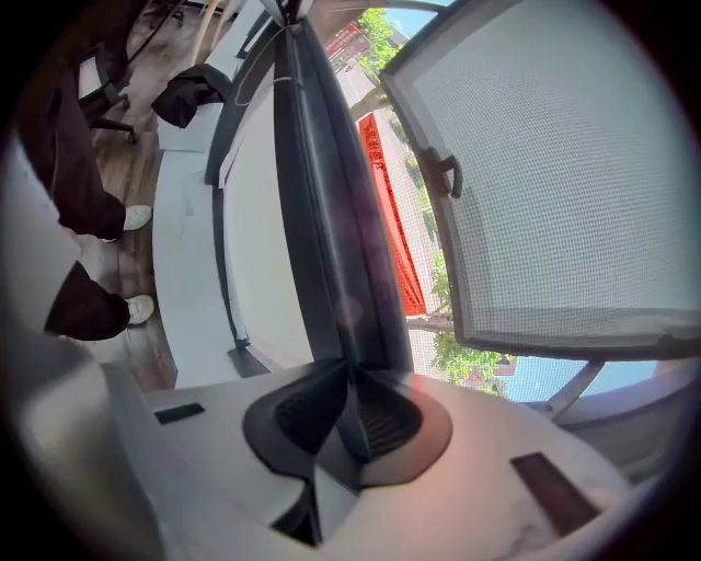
Distance between the spot at x=219, y=297 and the spot at x=459, y=237 please
Options: 502 cm | 291 cm | 168 cm | 98 cm
98 cm
What's the range from the camera to the spot at x=229, y=346?
Options: 67 cm | 145 cm | 312 cm
67 cm
The spot at x=459, y=299 and the spot at x=233, y=158: which one is nearer to the camera?
Options: the spot at x=233, y=158 | the spot at x=459, y=299
the spot at x=459, y=299
Answer this for the image: the spot at x=459, y=237 closer to the camera than the spot at x=219, y=297?
Options: Yes | No
Yes
As seen in the photo, which lies farther from the camera: the spot at x=443, y=247 or the spot at x=203, y=296?
Options: the spot at x=443, y=247 | the spot at x=203, y=296
the spot at x=203, y=296
